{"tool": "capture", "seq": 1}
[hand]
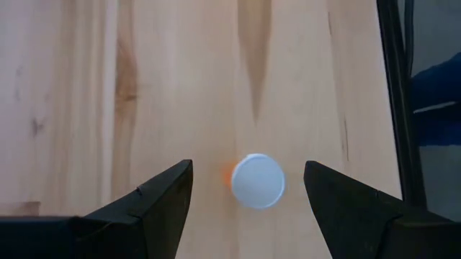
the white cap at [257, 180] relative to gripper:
Right by 2mm, down by 7mm and forward by 3mm
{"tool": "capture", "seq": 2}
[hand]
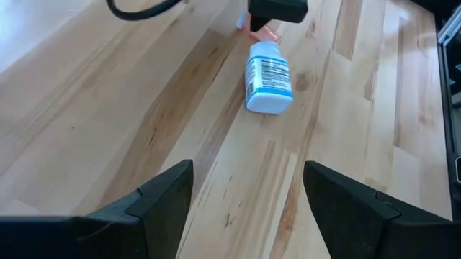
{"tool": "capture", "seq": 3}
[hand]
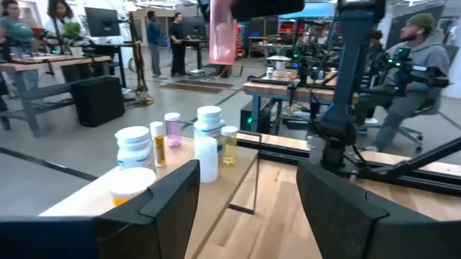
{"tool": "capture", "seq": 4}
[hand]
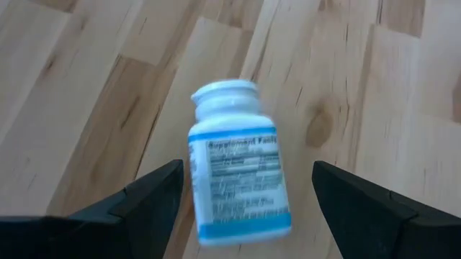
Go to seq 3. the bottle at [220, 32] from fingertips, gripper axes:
Left by 20mm, up by 66mm and forward by 107mm
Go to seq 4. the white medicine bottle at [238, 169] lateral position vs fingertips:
Left by 7mm
